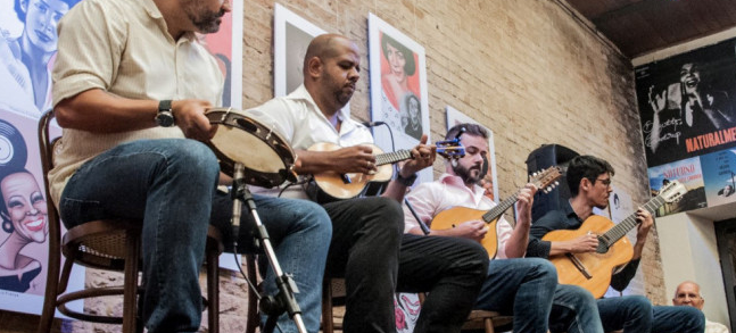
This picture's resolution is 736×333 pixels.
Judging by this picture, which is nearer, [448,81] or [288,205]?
[288,205]

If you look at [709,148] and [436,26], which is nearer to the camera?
[436,26]

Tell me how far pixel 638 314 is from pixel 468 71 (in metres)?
2.58

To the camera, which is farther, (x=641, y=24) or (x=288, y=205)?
(x=641, y=24)

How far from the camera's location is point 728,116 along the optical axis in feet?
27.0

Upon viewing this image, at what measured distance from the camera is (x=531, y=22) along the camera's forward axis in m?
7.46

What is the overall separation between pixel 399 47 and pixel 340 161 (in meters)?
2.60

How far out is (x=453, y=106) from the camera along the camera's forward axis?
19.3ft

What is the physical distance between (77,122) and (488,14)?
4961mm

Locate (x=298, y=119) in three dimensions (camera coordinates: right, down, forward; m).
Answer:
(-0.25, -0.17, 3.15)

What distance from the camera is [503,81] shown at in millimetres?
6671

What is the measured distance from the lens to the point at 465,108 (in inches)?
237

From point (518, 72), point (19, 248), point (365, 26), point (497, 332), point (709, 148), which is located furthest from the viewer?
point (709, 148)

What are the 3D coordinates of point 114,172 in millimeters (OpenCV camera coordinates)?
(-612, 14, 2135)

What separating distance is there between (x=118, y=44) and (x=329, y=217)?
752 millimetres

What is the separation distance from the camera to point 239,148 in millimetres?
2246

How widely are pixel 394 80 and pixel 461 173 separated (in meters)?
1.15

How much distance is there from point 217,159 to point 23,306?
1.21 metres

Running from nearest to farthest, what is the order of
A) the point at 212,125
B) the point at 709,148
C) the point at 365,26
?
the point at 212,125
the point at 365,26
the point at 709,148

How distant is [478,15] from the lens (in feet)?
21.6

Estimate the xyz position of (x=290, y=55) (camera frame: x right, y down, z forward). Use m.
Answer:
(-0.40, -0.57, 4.49)

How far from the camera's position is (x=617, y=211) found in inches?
303

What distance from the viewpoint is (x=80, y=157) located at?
2.34 meters
